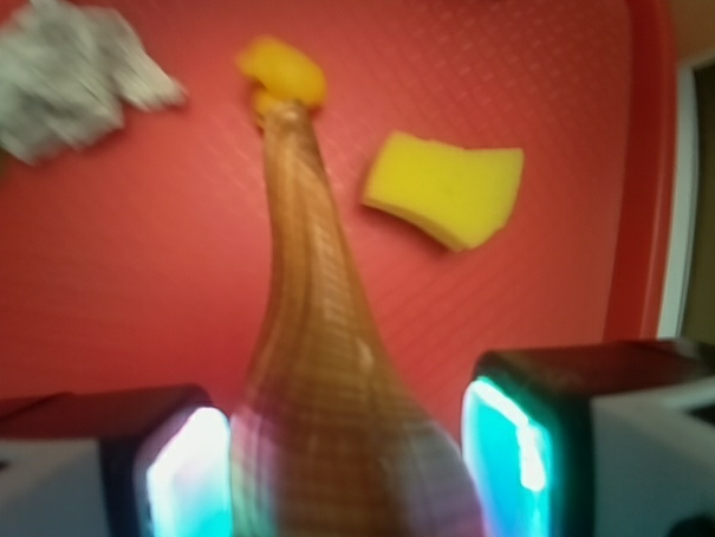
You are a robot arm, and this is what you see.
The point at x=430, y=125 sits 19 centimeters from the camera.
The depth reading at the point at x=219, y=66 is 17 centimeters.
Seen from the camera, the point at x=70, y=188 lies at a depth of 16 centimeters.
